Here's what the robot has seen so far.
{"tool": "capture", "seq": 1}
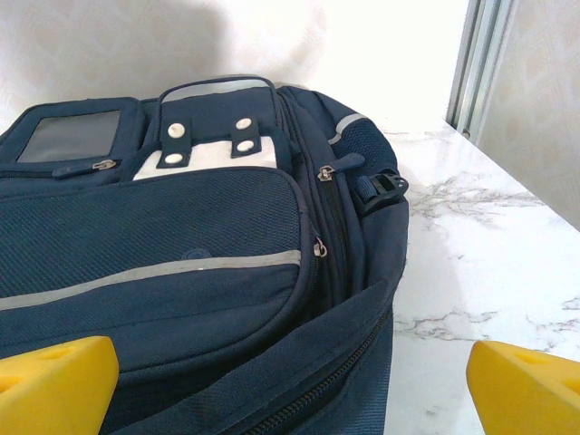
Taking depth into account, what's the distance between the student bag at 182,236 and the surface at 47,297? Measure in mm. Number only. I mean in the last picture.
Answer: 69
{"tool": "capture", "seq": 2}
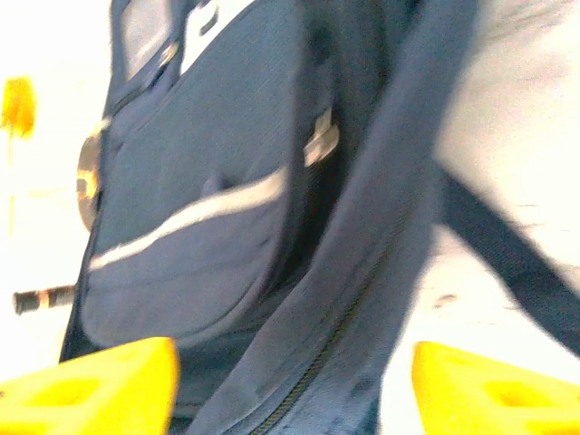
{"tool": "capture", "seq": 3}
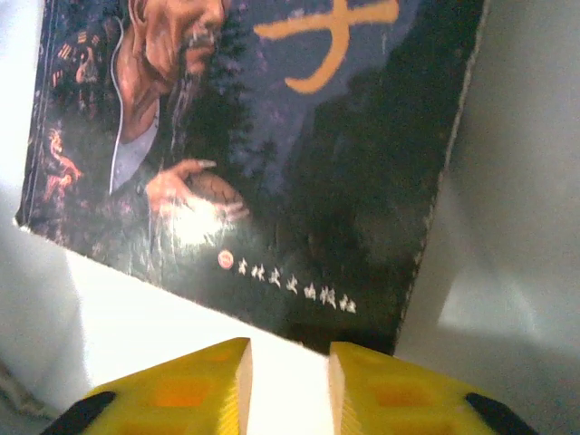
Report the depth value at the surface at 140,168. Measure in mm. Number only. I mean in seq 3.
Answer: 118
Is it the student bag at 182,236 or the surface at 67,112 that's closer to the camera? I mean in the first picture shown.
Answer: student bag at 182,236
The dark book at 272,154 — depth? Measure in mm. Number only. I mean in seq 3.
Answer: 97
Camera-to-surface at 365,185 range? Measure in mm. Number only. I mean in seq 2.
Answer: 122
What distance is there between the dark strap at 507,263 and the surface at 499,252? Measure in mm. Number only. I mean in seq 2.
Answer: 6
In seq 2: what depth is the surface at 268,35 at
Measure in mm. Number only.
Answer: 171
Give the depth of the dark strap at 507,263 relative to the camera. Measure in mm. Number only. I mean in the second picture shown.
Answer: 175
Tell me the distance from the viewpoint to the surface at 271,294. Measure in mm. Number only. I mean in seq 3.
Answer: 101
